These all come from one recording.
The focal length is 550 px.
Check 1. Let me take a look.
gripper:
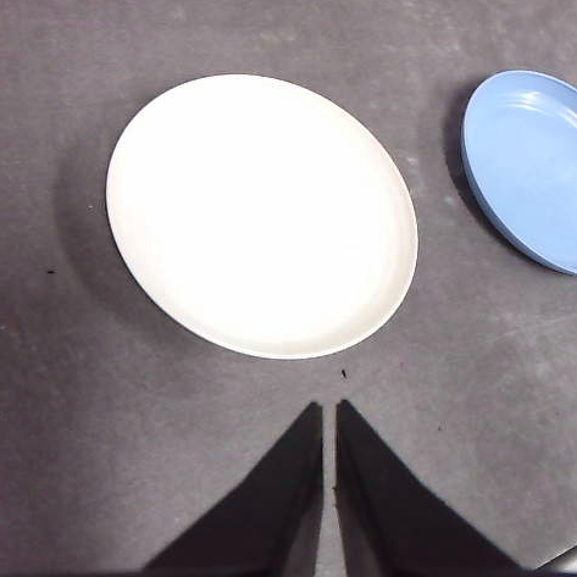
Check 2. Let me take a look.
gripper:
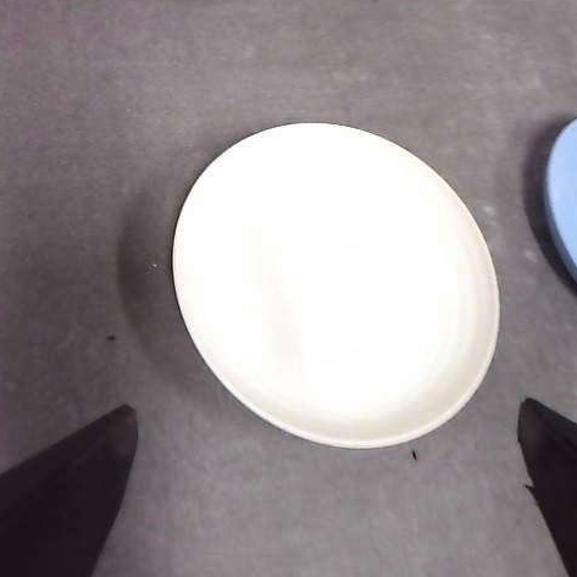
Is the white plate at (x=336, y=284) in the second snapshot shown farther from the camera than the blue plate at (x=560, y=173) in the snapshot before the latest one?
no
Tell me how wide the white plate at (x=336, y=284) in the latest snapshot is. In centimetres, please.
20.1
